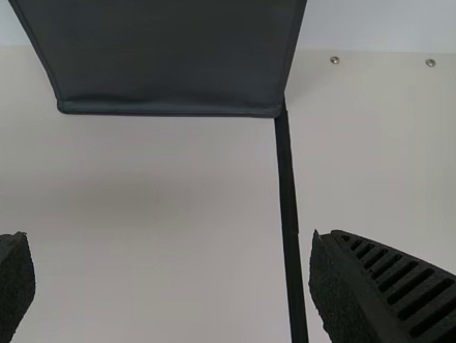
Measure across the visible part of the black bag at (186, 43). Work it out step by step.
Real span: about 28.6 cm
Edges: (32, 43), (295, 43)
Span in the image = 295 - 32 = 263 px
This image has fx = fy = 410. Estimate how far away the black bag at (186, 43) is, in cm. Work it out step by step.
Distance from the camera = focal length * real span / span in the image = 410 * 28.6 / 263 = 44.6 cm
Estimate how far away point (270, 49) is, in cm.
44.8
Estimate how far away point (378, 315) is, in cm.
8.0
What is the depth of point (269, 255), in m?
0.457
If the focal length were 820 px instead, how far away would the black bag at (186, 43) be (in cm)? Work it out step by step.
Distance from the camera = focal length * real span / span in the image = 820 * 28.6 / 263 = 89.2 cm
